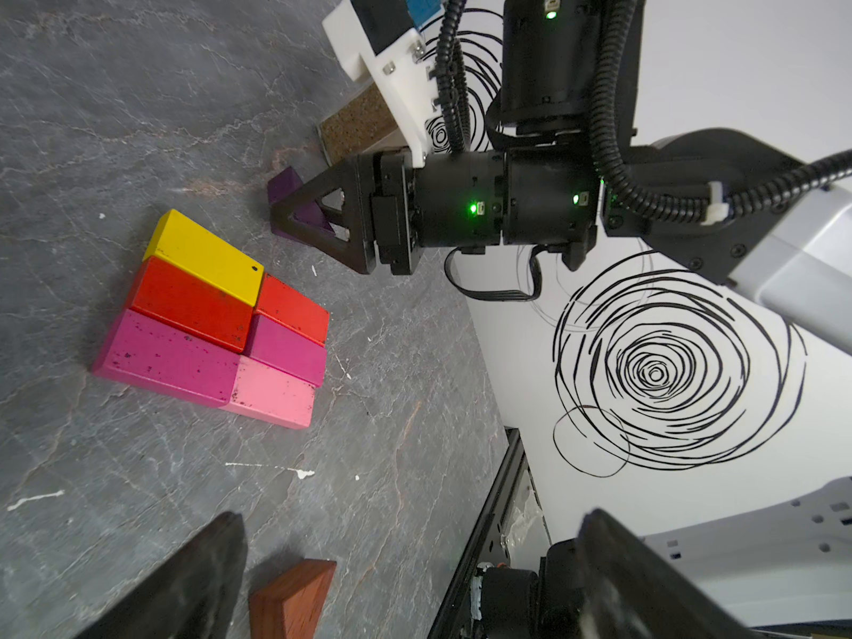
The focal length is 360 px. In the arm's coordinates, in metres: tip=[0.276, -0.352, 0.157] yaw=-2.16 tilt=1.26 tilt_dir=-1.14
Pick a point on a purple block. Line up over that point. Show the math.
Purple block: at (276, 347)
Where the gripper would land: (137, 524)
Offset right in the image ≈ 0.047 m
Offset up in the image ≈ 0.097 m
Image right, in the arm's axes = (cos(yaw), sin(yaw)) = (cos(-2.16), sin(-2.16)) = (-0.556, -0.831)
Image up, in the arm's axes = (-sin(yaw), cos(yaw)) = (0.831, -0.556)
Move = offset right × image right + offset up × image up = 0.047 × (-0.556, -0.831) + 0.097 × (0.831, -0.556) = (0.054, -0.093) m
New position = tip + move = (0.276, -0.352) + (0.054, -0.093) = (0.330, -0.445) m
Distance to move = √(0.054² + (-0.093)²) = 0.108 m
Lined up already (within 0.02 m)? 0.108 ≥ 0.02, so no
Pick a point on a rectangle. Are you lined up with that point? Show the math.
Rectangle: at (170, 296)
Where the gripper would land: (137, 524)
Offset right in the image ≈ -0.021 m, ignoring height (the point only appears right of the landing spot because of the viewpoint)
Offset up in the image ≈ 0.099 m
Image right, in the arm's axes = (cos(yaw), sin(yaw)) = (cos(-2.16), sin(-2.16)) = (-0.556, -0.831)
Image up, in the arm's axes = (-sin(yaw), cos(yaw)) = (0.831, -0.556)
Move = offset right × image right + offset up × image up = -0.021 × (-0.556, -0.831) + 0.099 × (0.831, -0.556) = (0.094, -0.038) m
New position = tip + move = (0.276, -0.352) + (0.094, -0.038) = (0.370, -0.390) m
Distance to move = √(0.094² + (-0.038)²) = 0.101 m
Lined up (within 0.02 m)? 0.101 ≥ 0.02, so no
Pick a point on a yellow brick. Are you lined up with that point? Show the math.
Yellow brick: at (184, 243)
Where the gripper would land: (137, 524)
Offset right in the image ≈ -0.024 m, ignoring height (the point only appears right of the landing spot because of the viewpoint)
Offset up in the image ≈ 0.131 m
Image right, in the arm's axes = (cos(yaw), sin(yaw)) = (cos(-2.16), sin(-2.16)) = (-0.556, -0.831)
Image up, in the arm's axes = (-sin(yaw), cos(yaw)) = (0.831, -0.556)
Move = offset right × image right + offset up × image up = -0.024 × (-0.556, -0.831) + 0.131 × (0.831, -0.556) = (0.122, -0.053) m
New position = tip + move = (0.276, -0.352) + (0.122, -0.053) = (0.398, -0.405) m
Distance to move = √(0.122² + (-0.053)²) = 0.133 m
Lined up (within 0.02 m)? 0.133 ≥ 0.02, so no
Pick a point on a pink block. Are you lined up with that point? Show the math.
Pink block: at (155, 358)
Where the gripper would land: (137, 524)
Offset right in the image ≈ -0.020 m, ignoring height (the point only appears right of the landing spot because of the viewpoint)
Offset up in the image ≈ 0.067 m
Image right, in the arm's axes = (cos(yaw), sin(yaw)) = (cos(-2.16), sin(-2.16)) = (-0.556, -0.831)
Image up, in the arm's axes = (-sin(yaw), cos(yaw)) = (0.831, -0.556)
Move = offset right × image right + offset up × image up = -0.020 × (-0.556, -0.831) + 0.067 × (0.831, -0.556) = (0.067, -0.021) m
New position = tip + move = (0.276, -0.352) + (0.067, -0.021) = (0.343, -0.373) m
Distance to move = √(0.067² + (-0.021)²) = 0.070 m
Lined up (within 0.02 m)? 0.070 ≥ 0.02, so no
